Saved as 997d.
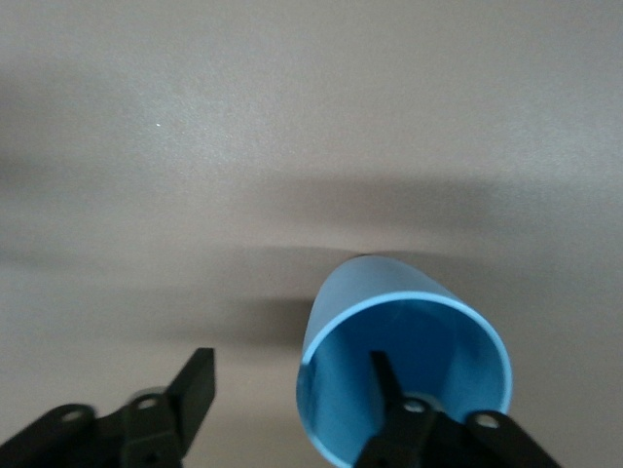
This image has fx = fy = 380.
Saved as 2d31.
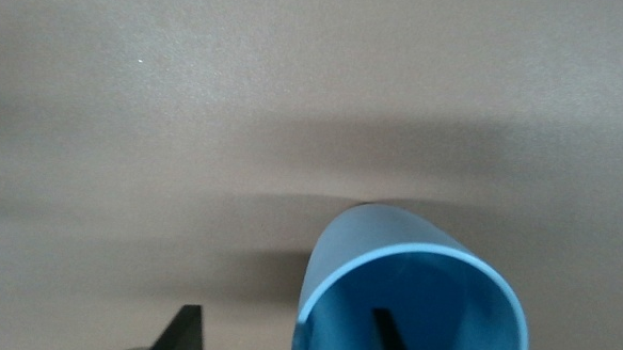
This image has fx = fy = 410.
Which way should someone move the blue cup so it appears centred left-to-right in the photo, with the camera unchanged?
left
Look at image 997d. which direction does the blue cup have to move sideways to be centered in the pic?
left
